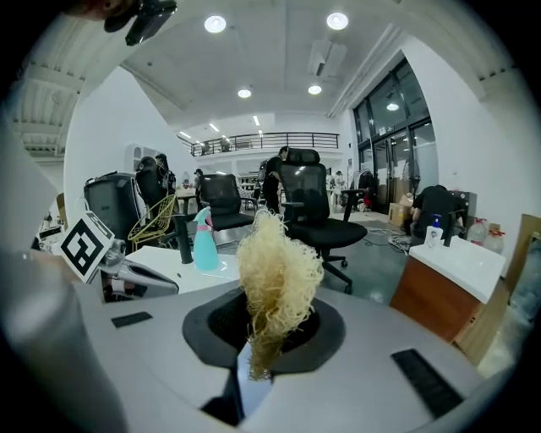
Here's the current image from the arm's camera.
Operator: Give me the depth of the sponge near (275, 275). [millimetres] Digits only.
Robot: 78
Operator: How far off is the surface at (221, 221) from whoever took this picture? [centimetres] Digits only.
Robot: 124.5
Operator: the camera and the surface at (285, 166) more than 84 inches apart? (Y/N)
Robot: N.
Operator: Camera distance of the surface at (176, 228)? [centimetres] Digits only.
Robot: 38.0
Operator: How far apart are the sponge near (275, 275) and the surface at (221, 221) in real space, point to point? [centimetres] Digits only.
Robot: 126.7
